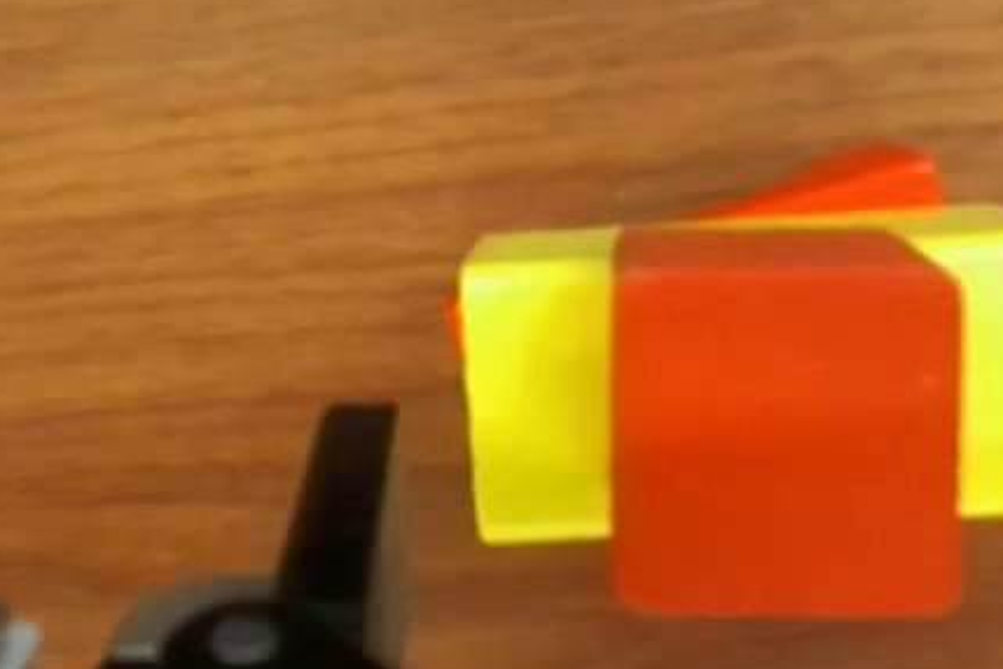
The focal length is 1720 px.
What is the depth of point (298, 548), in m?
0.128
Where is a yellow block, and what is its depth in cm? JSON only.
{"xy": [541, 274], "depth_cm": 17.8}
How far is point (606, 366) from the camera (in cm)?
17.7
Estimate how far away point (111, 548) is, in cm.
24.0
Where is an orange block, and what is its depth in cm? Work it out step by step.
Location: (789, 328)
Opposite edges: (613, 422), (957, 422)
Size in pixels = 957 - 613 = 344 px
Actual size ≈ 3.2 cm
Depth = focal length × actual size / size in pixels = 1720 × 3.2 / 344 = 16.0 cm
